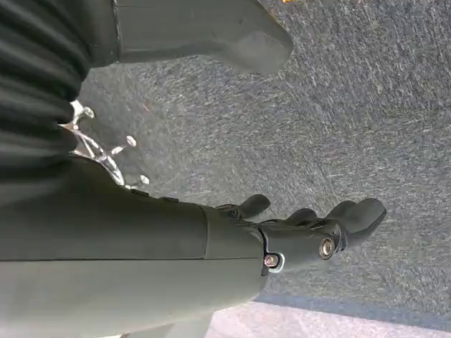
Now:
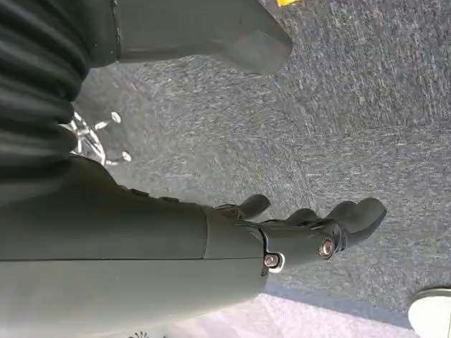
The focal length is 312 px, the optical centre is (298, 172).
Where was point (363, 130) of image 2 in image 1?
[384, 120]
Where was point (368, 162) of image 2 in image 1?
[393, 154]
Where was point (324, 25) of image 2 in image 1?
[332, 14]
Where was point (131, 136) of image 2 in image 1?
[147, 158]
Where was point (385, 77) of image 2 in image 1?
[403, 60]
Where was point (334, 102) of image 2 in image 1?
[350, 94]
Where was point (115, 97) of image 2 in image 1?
[128, 121]
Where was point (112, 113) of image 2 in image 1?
[127, 137]
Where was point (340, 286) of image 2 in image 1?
[374, 292]
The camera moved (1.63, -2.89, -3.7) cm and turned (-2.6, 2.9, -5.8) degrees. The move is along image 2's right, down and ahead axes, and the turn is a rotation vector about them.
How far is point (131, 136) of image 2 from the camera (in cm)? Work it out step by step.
In image 1: (147, 158)
Lens distortion: small
Without the rotation = (147, 158) rotated by (2.6, -2.9, 5.8) degrees = (129, 127)
Shift in y = 127 - 136 = -9 px, too small to triangulate
Depth by eye ≈ 121.6 cm
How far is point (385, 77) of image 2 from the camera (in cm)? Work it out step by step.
In image 1: (403, 60)
Lens distortion: small
Without the rotation = (403, 60) rotated by (2.6, -2.9, 5.8) degrees = (399, 56)
Shift in y = 56 - 77 = -21 px
Pixels from centre = 56 - 172 = -116 px
Depth = (focal length * move down - pixels from centre * move ahead) / shift = (312 * (-2.89) - (-116) * (-3.7)) / (-21) = (-901.68 - 429.2) / (-21) = -1330.88 / (-21) = 63.4 cm
